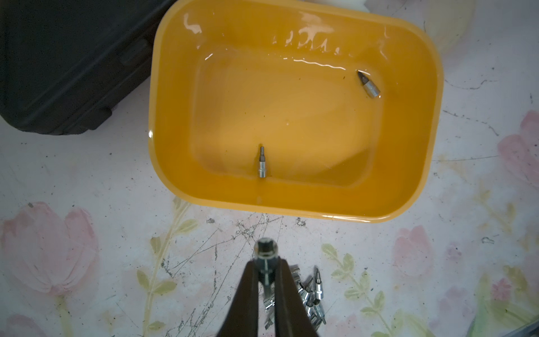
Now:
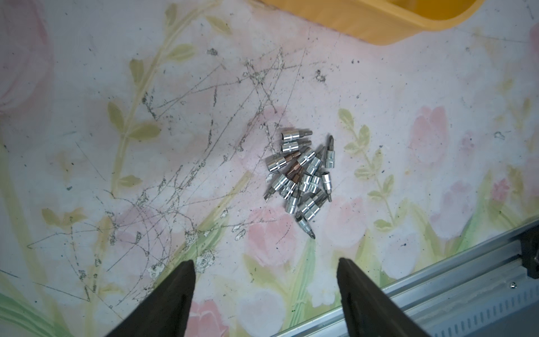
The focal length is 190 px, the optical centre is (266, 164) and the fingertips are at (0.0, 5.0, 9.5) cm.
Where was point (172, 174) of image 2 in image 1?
[188, 316]
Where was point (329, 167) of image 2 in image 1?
[318, 296]
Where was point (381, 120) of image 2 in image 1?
[362, 247]
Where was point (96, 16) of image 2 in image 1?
[125, 213]
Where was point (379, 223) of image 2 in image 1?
[376, 335]
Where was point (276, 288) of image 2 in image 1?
out of view
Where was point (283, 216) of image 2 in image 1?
out of view
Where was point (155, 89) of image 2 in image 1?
[170, 255]
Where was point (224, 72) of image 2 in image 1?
[221, 233]
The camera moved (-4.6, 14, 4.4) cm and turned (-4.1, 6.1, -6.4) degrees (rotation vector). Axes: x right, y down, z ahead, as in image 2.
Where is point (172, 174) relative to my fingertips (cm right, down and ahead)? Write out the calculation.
Same point in image 1: (188, 316)
Lens distortion: small, but non-square pixels can throw off triangulation
Depth by eye ≈ 19.4 cm
Right of the camera = (x − centre x) × depth / focal length = (172 − 266) × 19.4 / 190 = -9.6 cm
Down from the camera = (y − centre y) × depth / focal length = (174 − 164) × 19.4 / 190 = 1.0 cm
Offset = (right, down, depth) − fingertips = (-9.6, 1.0, 19.4) − (0.0, 5.0, 9.5) = (-9.6, -4.0, 9.9) cm
Between the fingers? no
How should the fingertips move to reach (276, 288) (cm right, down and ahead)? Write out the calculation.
Same point in image 1: out of view, so can't triangulate
Depth by eye ≈ 23.2 cm
Right of the camera ≈ 1.3 cm
Down from the camera ≈ 14.3 cm
Offset = (right, down, depth) − fingertips = (1.3, 14.3, 23.2) − (0.0, 5.0, 9.5) = (1.3, 9.3, 13.7) cm
Between the fingers? no
